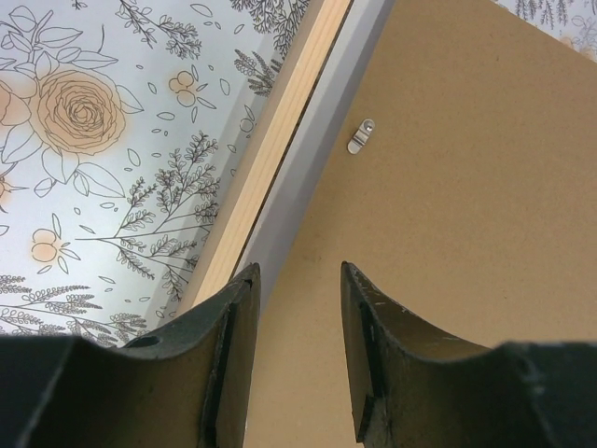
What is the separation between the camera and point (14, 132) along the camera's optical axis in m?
0.165

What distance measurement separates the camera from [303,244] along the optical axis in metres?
0.223

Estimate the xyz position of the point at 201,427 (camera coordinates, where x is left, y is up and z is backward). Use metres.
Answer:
(0.019, -0.038, -0.068)

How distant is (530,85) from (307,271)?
0.619ft

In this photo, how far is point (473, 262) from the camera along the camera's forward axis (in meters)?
0.247

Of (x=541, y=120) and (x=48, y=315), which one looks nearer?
(x=48, y=315)

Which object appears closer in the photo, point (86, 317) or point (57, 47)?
point (57, 47)

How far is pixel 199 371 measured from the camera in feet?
0.199

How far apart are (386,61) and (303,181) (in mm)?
86

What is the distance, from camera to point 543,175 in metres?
0.246

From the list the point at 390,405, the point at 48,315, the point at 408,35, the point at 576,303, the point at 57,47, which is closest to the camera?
the point at 390,405

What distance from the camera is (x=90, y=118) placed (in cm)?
17.8

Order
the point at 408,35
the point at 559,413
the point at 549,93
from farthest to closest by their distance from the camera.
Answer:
1. the point at 549,93
2. the point at 408,35
3. the point at 559,413

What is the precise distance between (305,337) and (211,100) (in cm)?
15.5

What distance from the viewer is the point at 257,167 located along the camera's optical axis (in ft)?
0.671

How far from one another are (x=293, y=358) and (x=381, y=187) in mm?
124

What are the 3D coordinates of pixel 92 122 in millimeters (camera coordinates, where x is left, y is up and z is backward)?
(104, 51, -179)

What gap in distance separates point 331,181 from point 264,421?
0.541 feet

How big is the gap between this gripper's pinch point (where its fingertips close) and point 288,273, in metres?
0.076

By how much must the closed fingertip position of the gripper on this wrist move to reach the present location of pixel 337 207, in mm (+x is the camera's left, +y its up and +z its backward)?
(-22, 30, -75)

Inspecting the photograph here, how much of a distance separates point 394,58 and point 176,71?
4.88 inches

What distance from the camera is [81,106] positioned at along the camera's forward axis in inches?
6.89

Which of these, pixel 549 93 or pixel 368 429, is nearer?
pixel 368 429

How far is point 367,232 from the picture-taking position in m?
0.233

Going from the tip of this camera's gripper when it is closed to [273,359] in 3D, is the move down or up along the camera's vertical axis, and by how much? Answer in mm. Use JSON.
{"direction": "down", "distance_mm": 67}

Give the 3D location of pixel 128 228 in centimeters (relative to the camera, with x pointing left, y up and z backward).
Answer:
(9.6, -0.2, -20.0)

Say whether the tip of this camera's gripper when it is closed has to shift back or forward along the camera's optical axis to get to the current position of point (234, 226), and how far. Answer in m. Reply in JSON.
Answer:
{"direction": "forward", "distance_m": 0.058}
